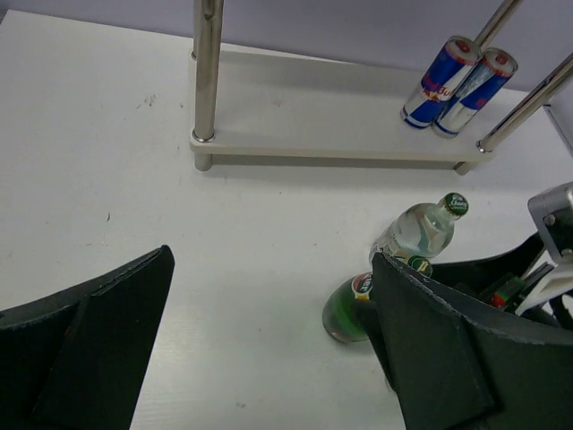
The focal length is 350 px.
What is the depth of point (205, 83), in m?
0.385
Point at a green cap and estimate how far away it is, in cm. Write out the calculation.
Location: (457, 203)
Edge pixels: (447, 194), (466, 213)
Size in pixels = √((466 - 447)² + (213 - 194)²) = 27 px
Actual size ≈ 2.7 cm
Distance from the camera = focal length × actual size / size in pixels = 350 × 2.7 / 27 = 35.0 cm
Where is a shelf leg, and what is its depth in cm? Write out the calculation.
Location: (208, 53)
Edge pixels: (196, 70), (217, 71)
Size in pixels = √((217 - 196)² + (71 - 70)²) = 21 px
Actual size ≈ 2.3 cm
Distance from the camera = focal length × actual size / size in pixels = 350 × 2.3 / 21 = 38.3 cm
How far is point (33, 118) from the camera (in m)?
0.497
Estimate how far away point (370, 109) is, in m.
0.567
